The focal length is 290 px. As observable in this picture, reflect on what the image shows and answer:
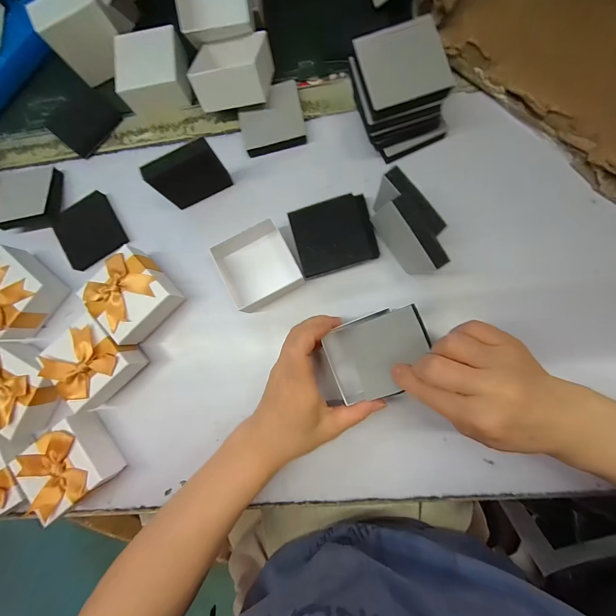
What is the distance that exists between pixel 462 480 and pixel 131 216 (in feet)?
1.413

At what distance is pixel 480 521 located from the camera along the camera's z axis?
0.313m

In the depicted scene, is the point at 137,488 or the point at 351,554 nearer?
the point at 351,554

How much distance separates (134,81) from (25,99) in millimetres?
170

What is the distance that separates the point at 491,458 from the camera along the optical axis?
0.266 meters

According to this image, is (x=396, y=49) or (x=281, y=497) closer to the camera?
(x=396, y=49)

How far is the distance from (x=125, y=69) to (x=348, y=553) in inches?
19.95

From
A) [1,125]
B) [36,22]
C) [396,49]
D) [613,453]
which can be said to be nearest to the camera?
[613,453]

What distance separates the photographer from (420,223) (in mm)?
225

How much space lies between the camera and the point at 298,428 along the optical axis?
230mm

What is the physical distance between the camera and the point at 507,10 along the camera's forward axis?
29.7 centimetres

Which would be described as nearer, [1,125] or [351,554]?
[351,554]

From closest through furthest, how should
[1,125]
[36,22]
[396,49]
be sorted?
[396,49] → [36,22] → [1,125]

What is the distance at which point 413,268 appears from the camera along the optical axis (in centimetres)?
28.8

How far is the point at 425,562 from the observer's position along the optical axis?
23.2 centimetres

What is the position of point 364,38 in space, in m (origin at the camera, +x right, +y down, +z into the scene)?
(0.045, -0.216, 0.235)

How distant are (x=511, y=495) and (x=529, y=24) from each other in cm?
46.7

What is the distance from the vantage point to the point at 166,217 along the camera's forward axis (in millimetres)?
323

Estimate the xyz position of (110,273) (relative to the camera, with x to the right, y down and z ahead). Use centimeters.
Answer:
(-18.9, -3.3, 28.0)

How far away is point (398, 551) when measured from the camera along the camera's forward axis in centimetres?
24.7

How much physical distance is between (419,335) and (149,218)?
304mm

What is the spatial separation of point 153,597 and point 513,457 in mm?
308

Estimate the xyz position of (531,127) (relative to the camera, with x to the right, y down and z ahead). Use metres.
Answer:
(0.221, -0.178, 0.289)
